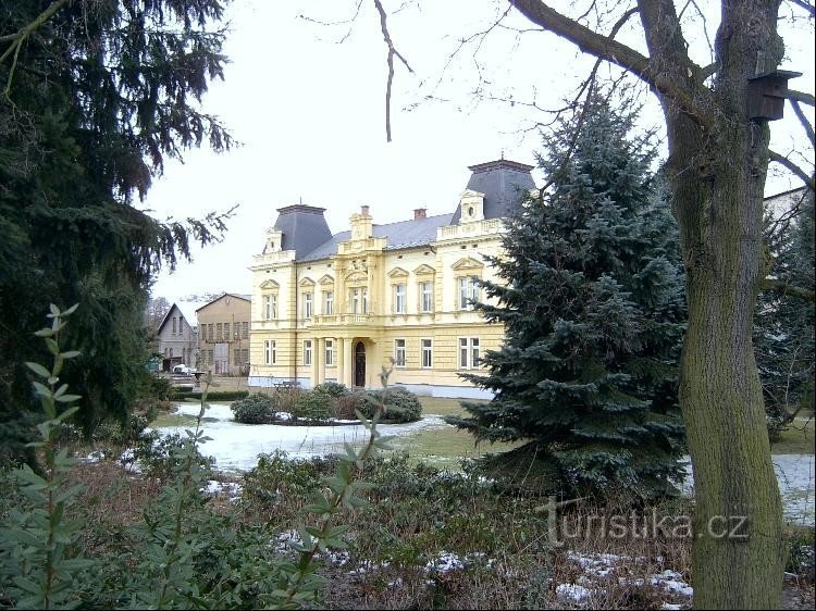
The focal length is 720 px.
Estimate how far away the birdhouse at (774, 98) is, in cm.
342.8
